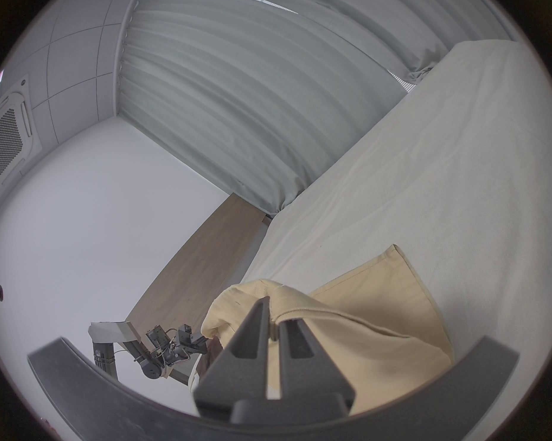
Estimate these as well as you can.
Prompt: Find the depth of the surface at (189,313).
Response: about 0.788 metres

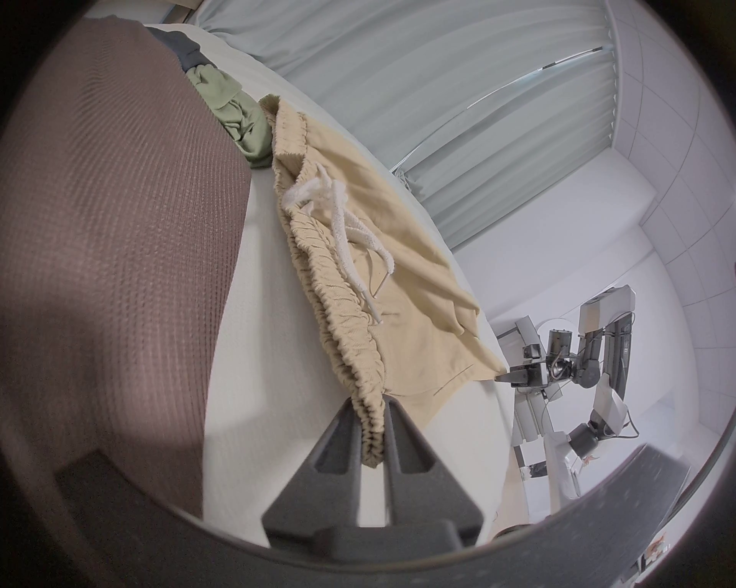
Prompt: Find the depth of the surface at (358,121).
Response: about 0.883 metres

